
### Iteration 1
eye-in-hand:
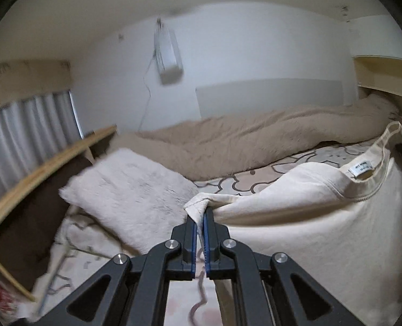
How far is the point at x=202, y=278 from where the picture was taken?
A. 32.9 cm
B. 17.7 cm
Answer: A

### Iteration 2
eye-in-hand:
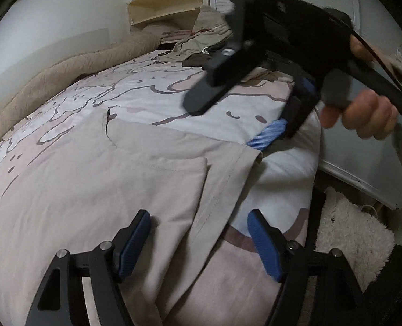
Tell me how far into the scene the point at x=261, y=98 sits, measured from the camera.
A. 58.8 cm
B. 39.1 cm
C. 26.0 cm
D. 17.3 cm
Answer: C
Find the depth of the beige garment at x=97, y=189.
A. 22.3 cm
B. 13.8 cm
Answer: B
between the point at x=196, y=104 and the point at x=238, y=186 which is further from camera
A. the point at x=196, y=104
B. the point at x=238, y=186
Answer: B
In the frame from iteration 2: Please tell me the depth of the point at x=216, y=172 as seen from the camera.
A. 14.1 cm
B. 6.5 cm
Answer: A

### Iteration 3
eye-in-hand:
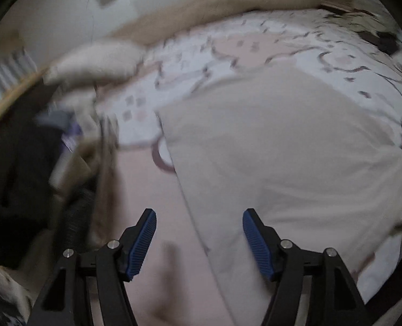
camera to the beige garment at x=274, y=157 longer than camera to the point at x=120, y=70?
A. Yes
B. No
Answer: B
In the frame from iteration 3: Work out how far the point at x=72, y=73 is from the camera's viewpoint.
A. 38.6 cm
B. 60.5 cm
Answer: A
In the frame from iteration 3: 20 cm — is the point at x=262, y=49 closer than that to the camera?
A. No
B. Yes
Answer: A
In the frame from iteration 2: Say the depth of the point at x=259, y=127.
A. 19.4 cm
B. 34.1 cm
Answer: A
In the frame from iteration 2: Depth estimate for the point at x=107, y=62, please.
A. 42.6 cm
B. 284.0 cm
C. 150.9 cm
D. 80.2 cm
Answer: D
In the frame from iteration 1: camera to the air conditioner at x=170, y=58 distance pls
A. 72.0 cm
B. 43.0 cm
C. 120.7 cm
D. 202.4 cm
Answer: A
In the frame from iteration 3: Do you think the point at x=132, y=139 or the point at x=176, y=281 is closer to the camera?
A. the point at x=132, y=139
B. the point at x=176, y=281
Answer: B
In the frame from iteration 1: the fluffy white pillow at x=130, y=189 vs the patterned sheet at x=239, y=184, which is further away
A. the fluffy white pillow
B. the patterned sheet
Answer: B
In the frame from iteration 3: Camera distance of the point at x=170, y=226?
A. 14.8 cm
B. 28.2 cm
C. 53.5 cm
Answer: A
